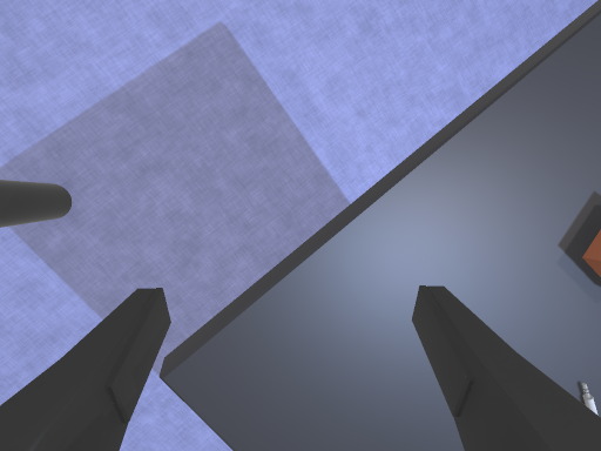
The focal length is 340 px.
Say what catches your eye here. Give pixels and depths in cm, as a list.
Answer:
- plug (588, 398): 29.7 cm

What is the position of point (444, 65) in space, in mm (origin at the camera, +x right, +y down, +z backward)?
(470, -523, -1100)

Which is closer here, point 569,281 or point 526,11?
point 569,281

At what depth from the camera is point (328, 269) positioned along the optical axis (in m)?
0.228

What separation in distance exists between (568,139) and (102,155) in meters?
0.946

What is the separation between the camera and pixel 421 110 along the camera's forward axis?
1094mm

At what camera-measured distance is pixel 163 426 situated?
0.968 metres

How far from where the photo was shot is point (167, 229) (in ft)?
3.032

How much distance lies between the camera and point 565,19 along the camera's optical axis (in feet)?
3.970

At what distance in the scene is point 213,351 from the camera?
213mm

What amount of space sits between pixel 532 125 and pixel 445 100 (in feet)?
3.155

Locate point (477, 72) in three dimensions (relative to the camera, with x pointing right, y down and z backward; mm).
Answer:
(595, -516, -1135)

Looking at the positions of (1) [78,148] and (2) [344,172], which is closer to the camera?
(1) [78,148]

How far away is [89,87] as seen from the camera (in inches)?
33.37

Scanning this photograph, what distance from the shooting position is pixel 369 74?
3.400ft

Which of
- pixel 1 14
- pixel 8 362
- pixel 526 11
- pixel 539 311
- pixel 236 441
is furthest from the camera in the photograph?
pixel 526 11

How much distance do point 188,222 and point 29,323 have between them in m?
0.464

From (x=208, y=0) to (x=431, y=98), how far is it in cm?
72.6
